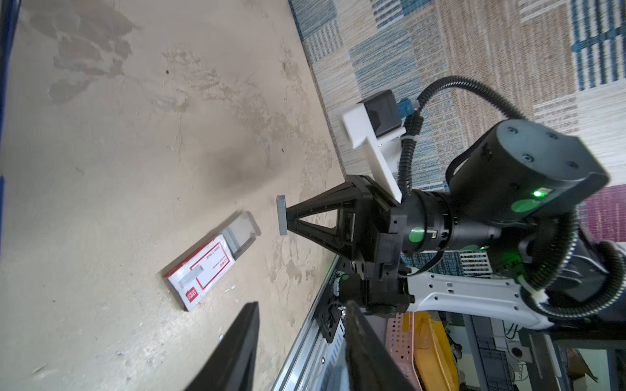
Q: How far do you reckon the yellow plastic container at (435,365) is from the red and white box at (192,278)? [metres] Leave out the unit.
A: 0.706
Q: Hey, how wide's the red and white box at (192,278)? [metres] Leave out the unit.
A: 0.040
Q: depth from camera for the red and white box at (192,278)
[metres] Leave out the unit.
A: 0.220
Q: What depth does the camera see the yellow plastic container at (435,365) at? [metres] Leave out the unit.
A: 0.593
